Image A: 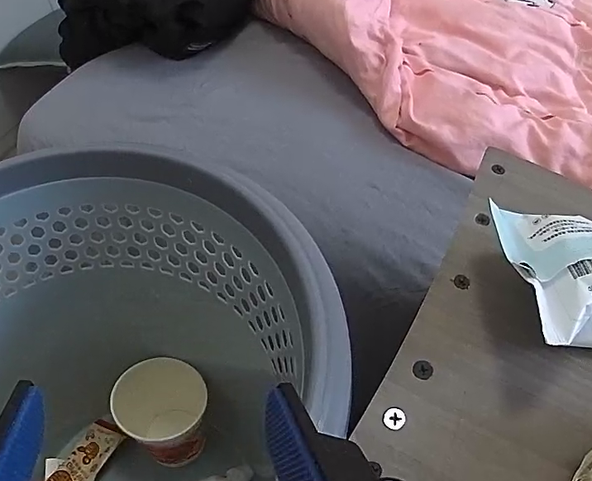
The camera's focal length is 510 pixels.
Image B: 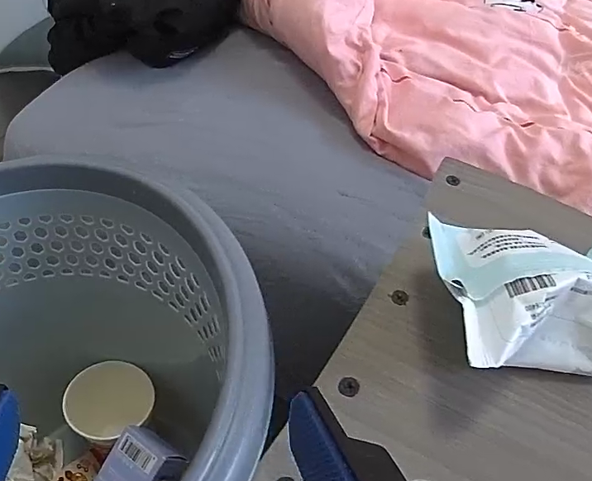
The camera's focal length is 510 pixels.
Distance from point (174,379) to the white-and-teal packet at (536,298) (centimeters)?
25.8 centimetres
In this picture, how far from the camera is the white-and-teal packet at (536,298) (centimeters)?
17.2 centimetres
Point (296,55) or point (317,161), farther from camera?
Point (296,55)
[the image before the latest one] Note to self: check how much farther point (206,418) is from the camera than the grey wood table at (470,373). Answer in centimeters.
17.9 centimetres
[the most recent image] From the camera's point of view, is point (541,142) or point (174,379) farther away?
Point (541,142)
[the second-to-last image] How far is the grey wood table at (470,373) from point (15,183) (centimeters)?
25.6 centimetres
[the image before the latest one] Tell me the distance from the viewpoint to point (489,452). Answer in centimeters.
17.1 centimetres
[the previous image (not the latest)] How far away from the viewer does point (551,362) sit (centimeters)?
19.4 centimetres
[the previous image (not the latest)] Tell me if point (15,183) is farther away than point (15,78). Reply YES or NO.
NO
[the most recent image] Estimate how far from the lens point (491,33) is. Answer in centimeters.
57.6 centimetres
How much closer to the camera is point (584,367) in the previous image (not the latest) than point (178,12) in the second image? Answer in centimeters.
38.5 centimetres
